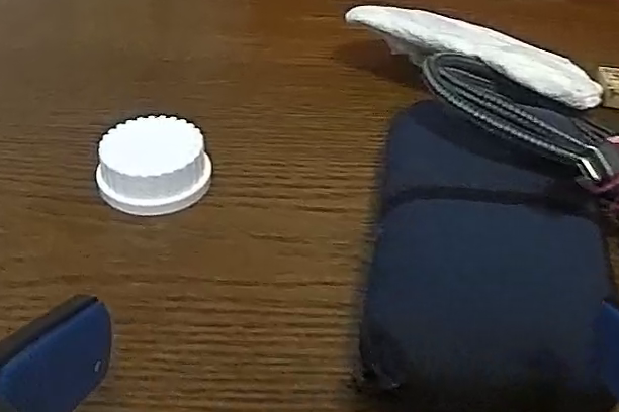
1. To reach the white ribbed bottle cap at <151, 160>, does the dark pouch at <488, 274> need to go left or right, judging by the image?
Left.
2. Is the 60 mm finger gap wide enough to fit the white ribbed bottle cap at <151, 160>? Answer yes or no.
Yes.
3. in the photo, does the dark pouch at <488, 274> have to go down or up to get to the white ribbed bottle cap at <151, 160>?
Up.
